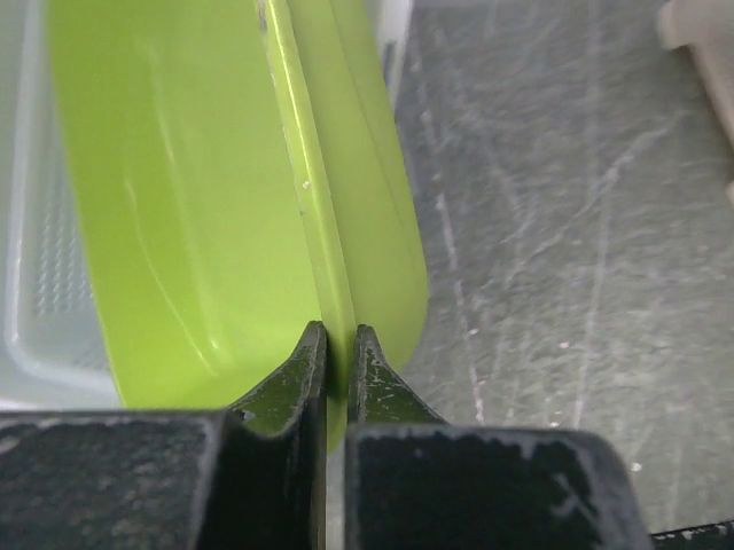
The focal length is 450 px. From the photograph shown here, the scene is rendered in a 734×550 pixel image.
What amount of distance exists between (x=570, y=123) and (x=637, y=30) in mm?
181

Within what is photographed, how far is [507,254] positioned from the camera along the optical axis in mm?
557

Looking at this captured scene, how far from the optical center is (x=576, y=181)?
22.80 inches

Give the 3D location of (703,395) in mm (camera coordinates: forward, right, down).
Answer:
(536, 408, 142)

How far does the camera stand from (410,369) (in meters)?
0.528

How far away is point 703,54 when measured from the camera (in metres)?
0.588

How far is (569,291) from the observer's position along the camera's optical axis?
552 mm

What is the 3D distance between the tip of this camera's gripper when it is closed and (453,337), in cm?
40.4

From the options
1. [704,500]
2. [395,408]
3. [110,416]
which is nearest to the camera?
[110,416]

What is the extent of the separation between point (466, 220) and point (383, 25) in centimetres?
29.3

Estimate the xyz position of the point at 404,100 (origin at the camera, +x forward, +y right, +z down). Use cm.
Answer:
(58.8, 5.0, -23.3)

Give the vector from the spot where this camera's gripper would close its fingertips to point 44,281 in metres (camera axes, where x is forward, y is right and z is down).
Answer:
(0.224, -0.272, -0.016)

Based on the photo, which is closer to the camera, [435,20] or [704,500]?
[704,500]

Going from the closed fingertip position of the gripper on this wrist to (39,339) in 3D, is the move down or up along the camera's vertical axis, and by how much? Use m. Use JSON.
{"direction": "down", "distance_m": 0.034}

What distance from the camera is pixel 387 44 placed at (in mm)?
315

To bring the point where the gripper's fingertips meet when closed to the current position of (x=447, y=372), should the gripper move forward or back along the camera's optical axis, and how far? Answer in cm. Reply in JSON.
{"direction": "forward", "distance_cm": 37.9}

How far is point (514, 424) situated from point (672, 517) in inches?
8.15

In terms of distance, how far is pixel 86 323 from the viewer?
393 mm

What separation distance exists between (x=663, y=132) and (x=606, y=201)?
0.134m

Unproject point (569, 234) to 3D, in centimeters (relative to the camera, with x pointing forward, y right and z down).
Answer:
(56.6, 25.8, -5.5)

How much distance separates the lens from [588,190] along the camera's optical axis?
57.7cm

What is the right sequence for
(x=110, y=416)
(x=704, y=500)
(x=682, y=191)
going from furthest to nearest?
(x=682, y=191) > (x=704, y=500) > (x=110, y=416)

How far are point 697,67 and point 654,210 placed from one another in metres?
0.226

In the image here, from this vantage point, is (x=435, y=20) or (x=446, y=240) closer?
(x=446, y=240)

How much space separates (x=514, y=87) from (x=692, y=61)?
260 mm

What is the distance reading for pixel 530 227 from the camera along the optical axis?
565mm
